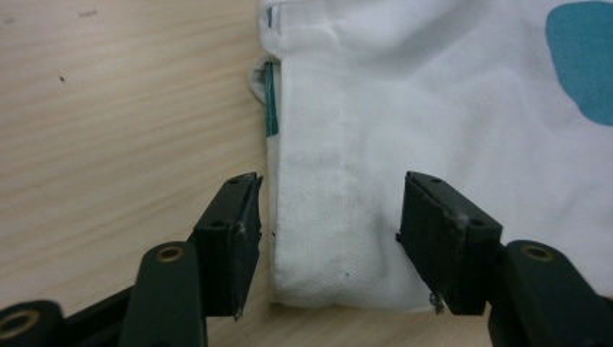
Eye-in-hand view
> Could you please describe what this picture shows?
Two black gripper jaws are positioned on either side of the edge of a folded white cloth with teal patches, which lies on a light wood-grain surface.
> Judging by depth only, is the spot at (x=498, y=64) nearer to the viewer than the spot at (x=281, y=315)?
No
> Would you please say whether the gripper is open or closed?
The gripper is open, with its two jaws held apart.
> Compute the norm of the vector from the spot at (x=434, y=109) to the spot at (x=127, y=127).
15.0 centimeters
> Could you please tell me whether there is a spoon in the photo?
No, there isn't.
> For this image, determine the depth of the spot at (x=434, y=109).
16.7 centimeters
